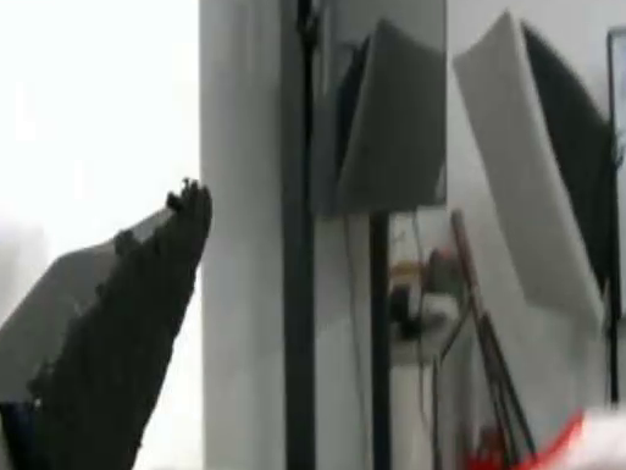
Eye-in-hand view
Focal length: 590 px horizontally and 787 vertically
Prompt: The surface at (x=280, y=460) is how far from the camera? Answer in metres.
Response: 1.080 metres

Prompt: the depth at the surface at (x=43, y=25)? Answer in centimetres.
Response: 93.6 centimetres

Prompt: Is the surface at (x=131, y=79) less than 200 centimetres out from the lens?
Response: Yes

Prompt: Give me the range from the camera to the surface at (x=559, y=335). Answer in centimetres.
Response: 262.9 centimetres

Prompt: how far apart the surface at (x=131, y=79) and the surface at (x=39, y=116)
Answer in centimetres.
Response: 16.2 centimetres

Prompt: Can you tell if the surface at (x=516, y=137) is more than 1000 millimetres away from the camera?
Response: Yes

